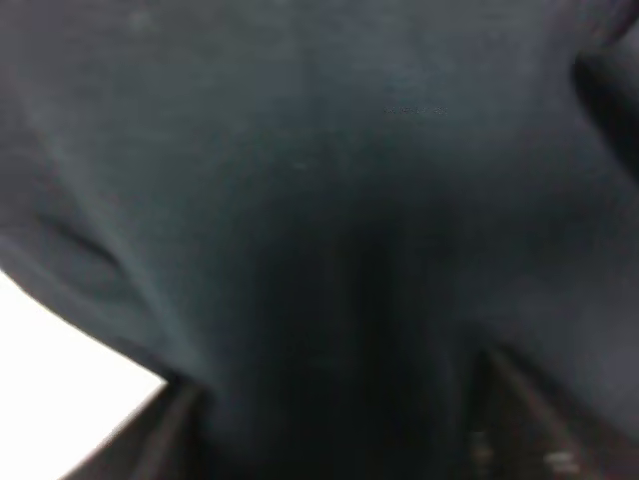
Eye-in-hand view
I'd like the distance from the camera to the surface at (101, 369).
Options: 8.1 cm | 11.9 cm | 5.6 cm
11.9 cm
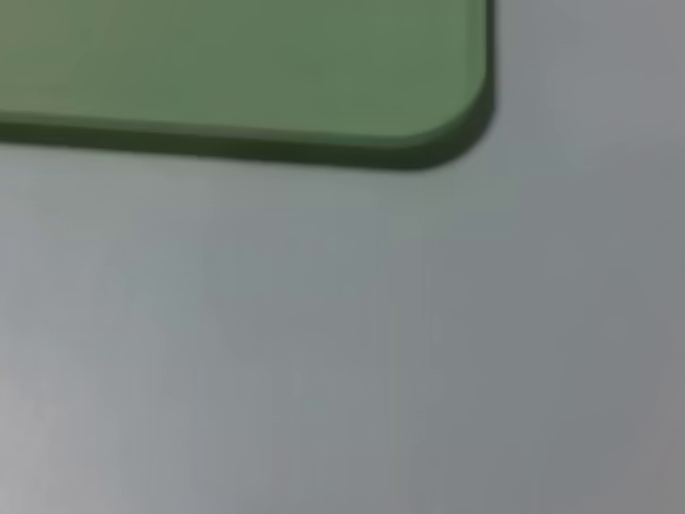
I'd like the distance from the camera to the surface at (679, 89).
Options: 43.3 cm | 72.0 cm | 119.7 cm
43.3 cm
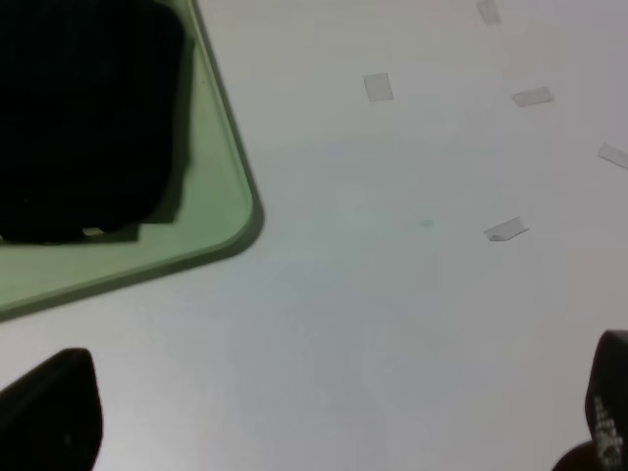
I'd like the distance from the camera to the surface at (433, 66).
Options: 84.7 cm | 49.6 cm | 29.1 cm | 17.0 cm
49.6 cm
